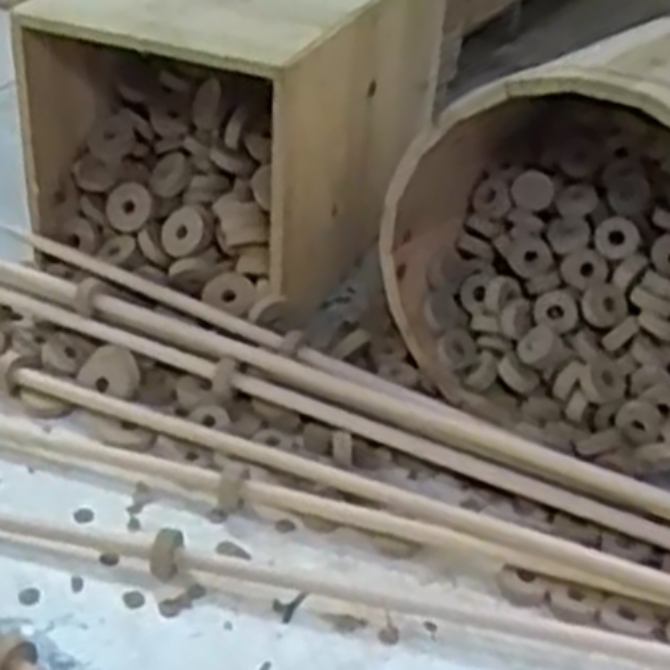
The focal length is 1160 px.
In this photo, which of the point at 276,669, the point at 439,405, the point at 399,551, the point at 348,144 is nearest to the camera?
the point at 276,669

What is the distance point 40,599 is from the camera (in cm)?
58.3

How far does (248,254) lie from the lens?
2.457 ft

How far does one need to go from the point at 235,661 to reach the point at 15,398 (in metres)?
0.244

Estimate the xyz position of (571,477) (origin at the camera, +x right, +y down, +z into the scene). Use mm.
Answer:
(128, 77, 646)

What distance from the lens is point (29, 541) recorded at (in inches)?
24.30

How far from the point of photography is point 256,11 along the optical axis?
0.713 metres

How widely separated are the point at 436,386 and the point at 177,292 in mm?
181

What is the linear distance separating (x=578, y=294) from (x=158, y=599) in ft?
0.979

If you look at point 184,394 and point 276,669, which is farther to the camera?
point 184,394

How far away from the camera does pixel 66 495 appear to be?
0.649 m

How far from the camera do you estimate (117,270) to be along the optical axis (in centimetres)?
77.8

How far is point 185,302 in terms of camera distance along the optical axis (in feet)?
2.469

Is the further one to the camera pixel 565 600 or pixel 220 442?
pixel 220 442

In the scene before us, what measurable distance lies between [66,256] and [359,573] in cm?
32.7

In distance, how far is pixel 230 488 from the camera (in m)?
0.640

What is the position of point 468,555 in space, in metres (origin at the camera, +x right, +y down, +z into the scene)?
(0.068, 0.113, 0.612)

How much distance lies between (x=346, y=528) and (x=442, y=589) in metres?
0.062

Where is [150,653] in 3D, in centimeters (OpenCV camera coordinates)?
(-8.9, 15.2, 56.1)

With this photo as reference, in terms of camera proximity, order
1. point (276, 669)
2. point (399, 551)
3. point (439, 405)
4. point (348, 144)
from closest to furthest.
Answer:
point (276, 669) → point (399, 551) → point (439, 405) → point (348, 144)

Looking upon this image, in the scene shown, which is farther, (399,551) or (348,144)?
(348,144)

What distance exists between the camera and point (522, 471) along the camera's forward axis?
65.8 cm

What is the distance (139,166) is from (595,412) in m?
0.366
